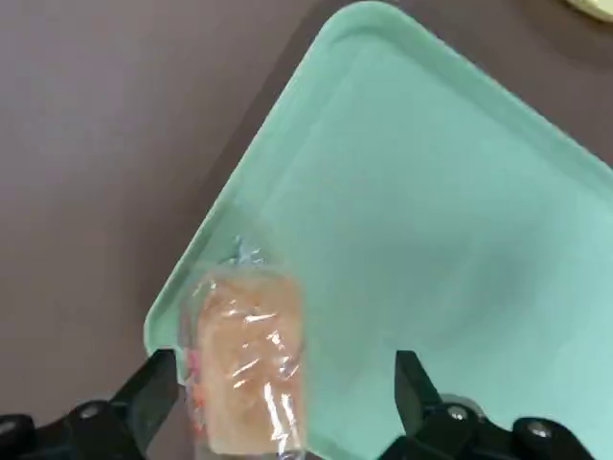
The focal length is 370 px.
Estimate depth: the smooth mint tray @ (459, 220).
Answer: about 10 inches
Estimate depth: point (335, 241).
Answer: about 9 inches
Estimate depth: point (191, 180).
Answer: about 9 inches
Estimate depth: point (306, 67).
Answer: about 9 inches
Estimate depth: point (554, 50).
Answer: about 9 inches
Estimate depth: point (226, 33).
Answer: about 9 inches
